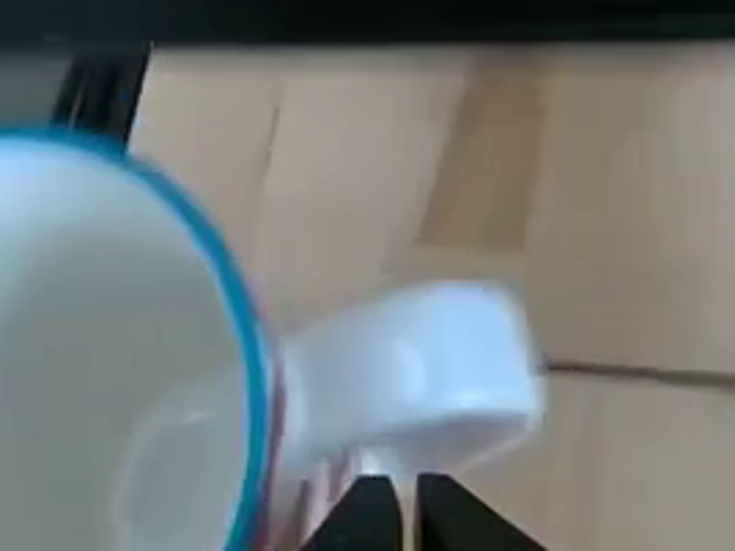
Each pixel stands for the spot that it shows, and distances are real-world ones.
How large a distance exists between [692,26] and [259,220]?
0.694 feet

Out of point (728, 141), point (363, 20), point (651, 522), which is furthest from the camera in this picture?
point (728, 141)

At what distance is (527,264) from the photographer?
25.7 centimetres

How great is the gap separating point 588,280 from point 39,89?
197 millimetres

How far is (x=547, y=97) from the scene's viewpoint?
10.70 inches

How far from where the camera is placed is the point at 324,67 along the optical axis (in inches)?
11.47

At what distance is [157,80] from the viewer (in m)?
0.30

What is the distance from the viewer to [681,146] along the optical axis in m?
0.26

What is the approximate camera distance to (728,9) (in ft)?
0.25

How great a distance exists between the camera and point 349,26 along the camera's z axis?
0.09 meters

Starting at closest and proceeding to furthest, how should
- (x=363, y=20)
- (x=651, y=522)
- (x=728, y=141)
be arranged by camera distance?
(x=363, y=20), (x=651, y=522), (x=728, y=141)

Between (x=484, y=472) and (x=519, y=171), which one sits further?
(x=519, y=171)

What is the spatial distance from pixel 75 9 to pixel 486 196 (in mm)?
184

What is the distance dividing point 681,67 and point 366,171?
9.5 cm

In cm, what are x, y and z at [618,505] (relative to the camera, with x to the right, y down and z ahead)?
(6.5, 6.0, 23.1)

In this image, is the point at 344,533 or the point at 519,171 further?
the point at 519,171

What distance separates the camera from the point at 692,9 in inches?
3.03

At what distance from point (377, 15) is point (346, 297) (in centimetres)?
18.3

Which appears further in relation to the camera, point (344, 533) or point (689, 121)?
point (689, 121)

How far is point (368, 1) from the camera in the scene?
3.35 inches

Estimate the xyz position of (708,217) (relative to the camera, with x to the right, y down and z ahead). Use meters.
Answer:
(0.092, -0.015, 0.250)

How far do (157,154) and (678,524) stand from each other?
19.3 centimetres

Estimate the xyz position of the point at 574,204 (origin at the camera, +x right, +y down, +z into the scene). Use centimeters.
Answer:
(5.8, -2.0, 26.0)
